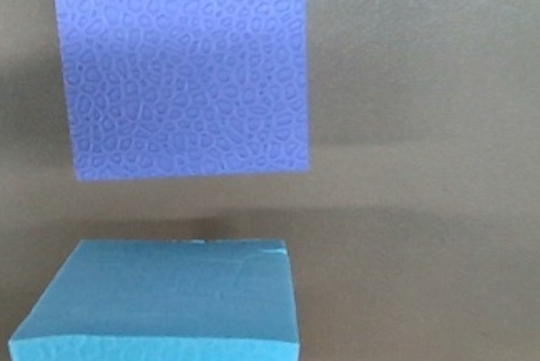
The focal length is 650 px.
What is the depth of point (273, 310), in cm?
13.8
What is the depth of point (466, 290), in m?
0.23
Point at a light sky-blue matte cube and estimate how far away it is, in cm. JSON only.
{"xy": [158, 343], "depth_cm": 12.7}
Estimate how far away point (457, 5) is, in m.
0.20
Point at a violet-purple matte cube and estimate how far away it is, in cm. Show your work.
Position in the image: (181, 49)
Edge pixels: (61, 57), (305, 45)
Apparent span = sqrt((305 - 61)^2 + (57 - 45)^2) = 244 px
Actual span ≈ 5.8 cm
Depth = focal length * actual span / apparent span = 650 * 5.8 / 244 = 15.5 cm
